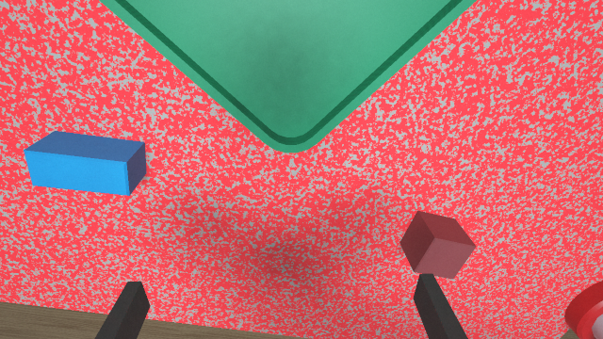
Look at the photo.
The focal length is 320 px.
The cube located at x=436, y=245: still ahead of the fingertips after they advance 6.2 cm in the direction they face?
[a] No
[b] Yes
b
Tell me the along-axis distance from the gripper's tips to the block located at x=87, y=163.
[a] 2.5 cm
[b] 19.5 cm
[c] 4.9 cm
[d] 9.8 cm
d
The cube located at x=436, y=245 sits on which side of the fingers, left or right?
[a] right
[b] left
a
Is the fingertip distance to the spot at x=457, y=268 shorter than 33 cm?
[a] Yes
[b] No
a
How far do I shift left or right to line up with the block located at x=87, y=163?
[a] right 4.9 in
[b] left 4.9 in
b
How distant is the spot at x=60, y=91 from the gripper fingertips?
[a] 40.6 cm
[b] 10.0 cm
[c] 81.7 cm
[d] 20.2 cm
d
